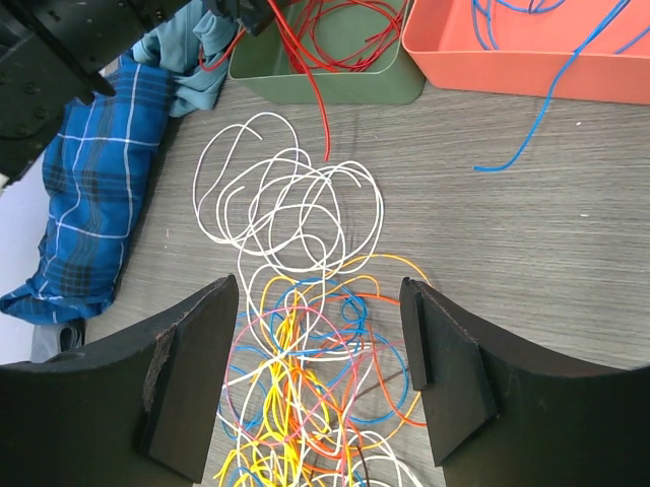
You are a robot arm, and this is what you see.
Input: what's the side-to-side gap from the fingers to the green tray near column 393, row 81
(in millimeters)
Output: 53 mm right to line up with the green tray near column 393, row 81.
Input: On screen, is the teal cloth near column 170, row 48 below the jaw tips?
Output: No.
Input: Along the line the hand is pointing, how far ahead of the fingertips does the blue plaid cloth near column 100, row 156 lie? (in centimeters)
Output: Approx. 30.7 cm.
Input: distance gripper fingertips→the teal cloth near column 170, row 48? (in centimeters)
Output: About 43.0 cm from the teal cloth near column 170, row 48.
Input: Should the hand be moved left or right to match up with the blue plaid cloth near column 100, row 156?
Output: I'm going with left.
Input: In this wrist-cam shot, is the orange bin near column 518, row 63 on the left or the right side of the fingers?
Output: Confirmed: right.
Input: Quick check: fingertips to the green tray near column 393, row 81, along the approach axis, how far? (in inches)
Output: 8.3 in in the pointing direction.
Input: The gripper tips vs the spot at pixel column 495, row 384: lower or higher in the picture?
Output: In the picture, the gripper tips appear higher than the spot at pixel column 495, row 384.
